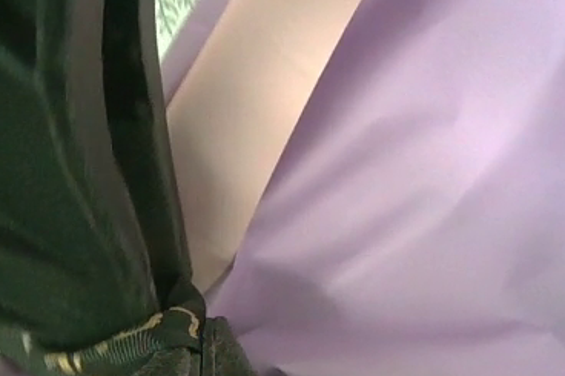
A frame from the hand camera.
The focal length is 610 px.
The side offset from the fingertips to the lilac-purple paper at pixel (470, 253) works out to 6.6 cm to the right.
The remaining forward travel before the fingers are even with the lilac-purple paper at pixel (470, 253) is 1.5 cm.
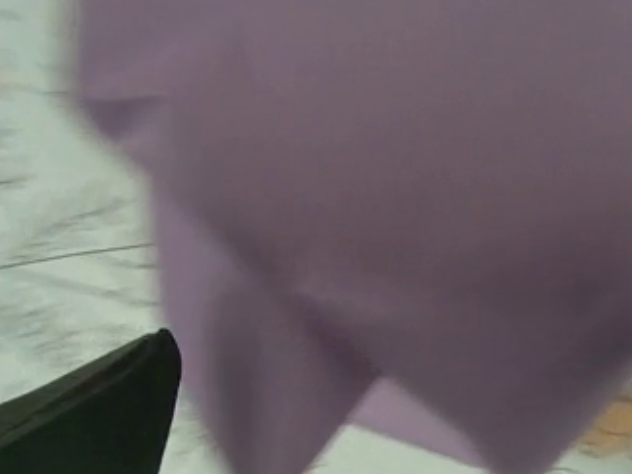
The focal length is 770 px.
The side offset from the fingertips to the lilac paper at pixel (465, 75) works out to 1.2 cm to the right.
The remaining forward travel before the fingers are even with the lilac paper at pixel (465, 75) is 7.5 cm.
